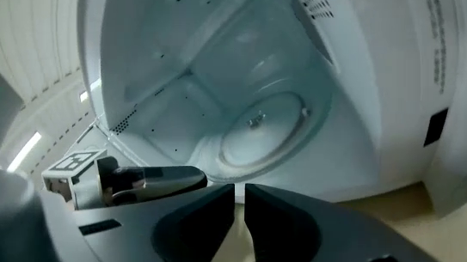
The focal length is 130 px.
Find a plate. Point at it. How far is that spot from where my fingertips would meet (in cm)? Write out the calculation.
Where the fingertips would meet: at (229, 181), depth ≈ 10.7 cm
Plate: at (262, 129), depth ≈ 21.5 cm
Ahead = object depth − fingertip depth = 21.5 − 10.7 = 10.8 cm
Right of the fingertips ≈ 4.8 cm
Down from the fingertips ≈ -3.8 cm
Total distance = √(ahead² + right² + down²) = √(10.8² + 4.8² + (-3.8)²) = 12.4 cm
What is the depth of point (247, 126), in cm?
26.0
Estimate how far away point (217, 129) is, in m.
0.35
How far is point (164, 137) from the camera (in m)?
0.25
